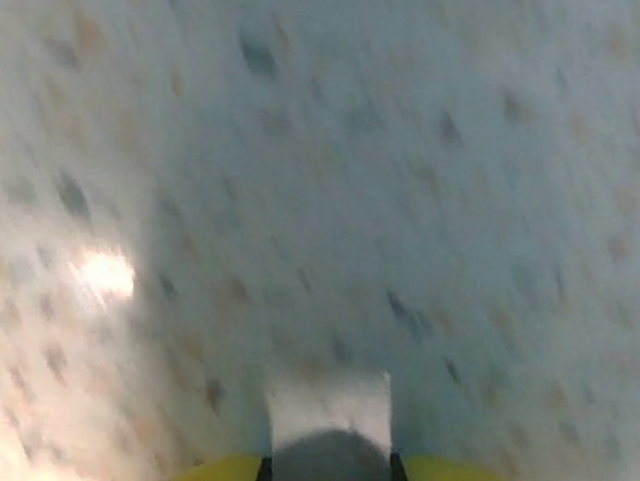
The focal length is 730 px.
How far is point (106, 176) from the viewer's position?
0.079 meters

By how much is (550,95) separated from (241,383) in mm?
49

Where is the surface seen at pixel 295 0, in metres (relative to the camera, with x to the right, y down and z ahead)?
(-0.003, -0.024, 0.071)

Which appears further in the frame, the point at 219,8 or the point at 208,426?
the point at 208,426

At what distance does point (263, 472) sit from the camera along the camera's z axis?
0.276ft

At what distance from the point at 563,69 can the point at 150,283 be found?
51mm

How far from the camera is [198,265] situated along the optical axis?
0.274ft

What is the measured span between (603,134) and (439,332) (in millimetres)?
29

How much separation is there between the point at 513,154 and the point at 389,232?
1.6 centimetres

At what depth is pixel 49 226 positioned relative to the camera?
0.082m

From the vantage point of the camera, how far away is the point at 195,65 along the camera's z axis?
0.244ft

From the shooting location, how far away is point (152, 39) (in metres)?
0.073

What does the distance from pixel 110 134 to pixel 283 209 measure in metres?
0.020

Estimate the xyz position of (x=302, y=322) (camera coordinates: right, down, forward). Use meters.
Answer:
(-0.002, 0.010, 0.086)

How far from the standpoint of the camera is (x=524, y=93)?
0.074m

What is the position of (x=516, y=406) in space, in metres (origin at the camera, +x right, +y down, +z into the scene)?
(0.024, 0.020, 0.090)

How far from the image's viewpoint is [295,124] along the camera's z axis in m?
0.076

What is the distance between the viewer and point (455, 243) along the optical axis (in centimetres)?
8.1

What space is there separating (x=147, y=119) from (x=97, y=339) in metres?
0.029
